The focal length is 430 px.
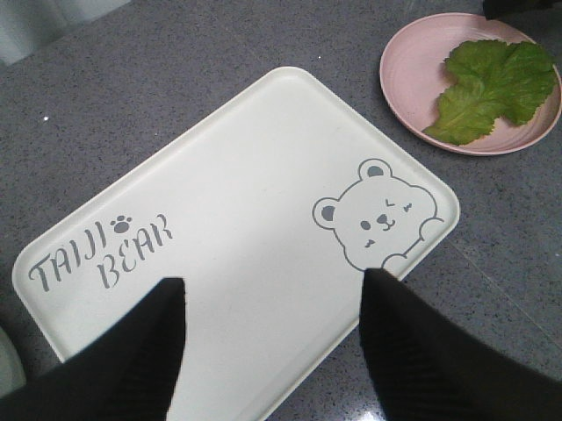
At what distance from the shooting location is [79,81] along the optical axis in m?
0.52

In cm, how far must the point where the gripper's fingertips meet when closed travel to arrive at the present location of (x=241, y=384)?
28.0

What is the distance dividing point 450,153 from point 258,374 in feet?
0.97

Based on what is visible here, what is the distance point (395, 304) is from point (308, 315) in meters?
0.31

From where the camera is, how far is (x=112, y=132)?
0.48m

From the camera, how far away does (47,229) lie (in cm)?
43.5

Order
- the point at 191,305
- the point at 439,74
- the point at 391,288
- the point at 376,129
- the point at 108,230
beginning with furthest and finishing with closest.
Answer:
the point at 439,74, the point at 376,129, the point at 108,230, the point at 191,305, the point at 391,288

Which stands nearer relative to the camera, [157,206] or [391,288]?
[391,288]

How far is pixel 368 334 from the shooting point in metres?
0.11

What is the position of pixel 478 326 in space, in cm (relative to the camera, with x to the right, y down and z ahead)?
(18.6, 11.8, 38.7)

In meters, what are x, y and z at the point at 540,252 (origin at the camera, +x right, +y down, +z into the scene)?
(0.259, 0.056, 0.416)

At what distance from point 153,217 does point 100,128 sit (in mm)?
130

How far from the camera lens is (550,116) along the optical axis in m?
0.46

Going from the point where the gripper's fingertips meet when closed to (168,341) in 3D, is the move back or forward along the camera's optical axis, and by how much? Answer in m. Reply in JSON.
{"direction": "back", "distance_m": 0.019}

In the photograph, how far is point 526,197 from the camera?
0.44 meters

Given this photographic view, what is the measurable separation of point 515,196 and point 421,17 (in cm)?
25.8

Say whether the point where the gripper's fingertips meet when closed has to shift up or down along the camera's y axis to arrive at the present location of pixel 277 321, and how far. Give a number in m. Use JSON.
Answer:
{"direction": "down", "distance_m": 0.084}

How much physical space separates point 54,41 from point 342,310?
0.47 meters

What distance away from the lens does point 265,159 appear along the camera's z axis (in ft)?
1.51

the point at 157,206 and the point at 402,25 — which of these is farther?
the point at 402,25

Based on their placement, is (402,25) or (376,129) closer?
(376,129)

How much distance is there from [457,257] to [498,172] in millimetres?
109

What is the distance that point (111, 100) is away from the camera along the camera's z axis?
0.50m

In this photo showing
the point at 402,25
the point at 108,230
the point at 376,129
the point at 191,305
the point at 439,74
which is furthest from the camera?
the point at 402,25

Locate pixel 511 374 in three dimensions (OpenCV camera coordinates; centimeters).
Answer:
(3.9, 2.9, 7.0)

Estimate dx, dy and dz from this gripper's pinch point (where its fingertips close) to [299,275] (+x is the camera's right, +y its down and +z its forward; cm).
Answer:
(2.8, 4.7, 28.5)

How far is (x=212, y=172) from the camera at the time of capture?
454mm
